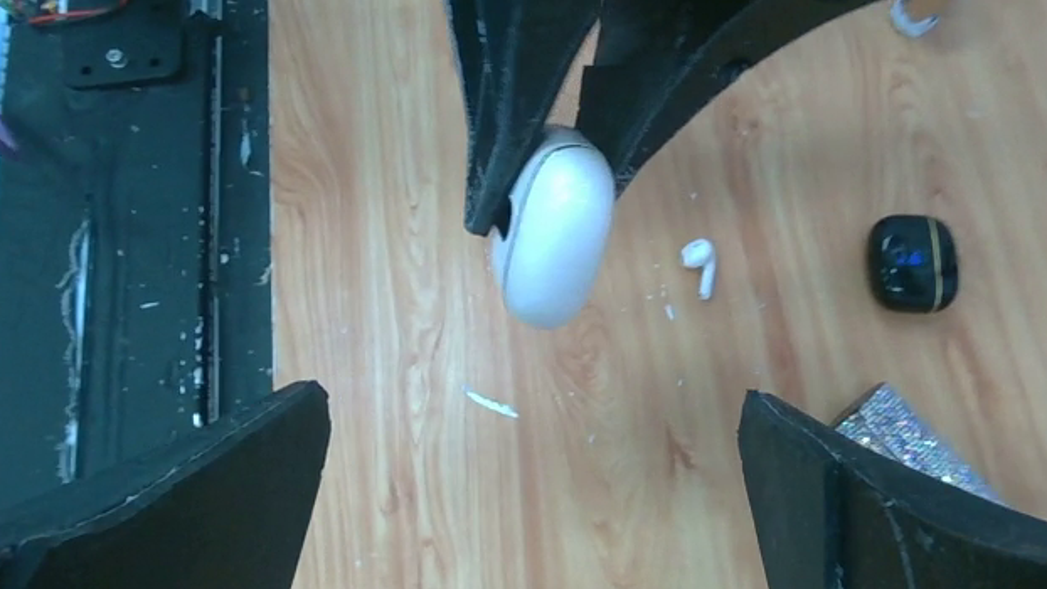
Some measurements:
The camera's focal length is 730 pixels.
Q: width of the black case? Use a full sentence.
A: The real-world width of the black case is close to 4.3cm.
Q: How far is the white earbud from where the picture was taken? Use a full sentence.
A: The depth of the white earbud is 38.6cm.
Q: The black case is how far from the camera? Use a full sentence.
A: The distance from the camera to the black case comes out to 37.0cm.
